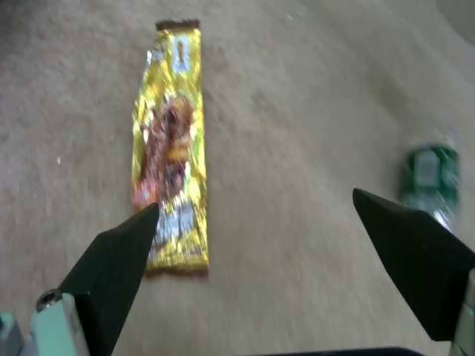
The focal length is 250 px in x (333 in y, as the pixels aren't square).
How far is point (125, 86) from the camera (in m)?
0.258
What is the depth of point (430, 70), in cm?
44.4
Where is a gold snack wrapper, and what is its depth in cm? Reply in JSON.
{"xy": [168, 169], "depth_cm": 24.2}
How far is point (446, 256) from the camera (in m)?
0.078
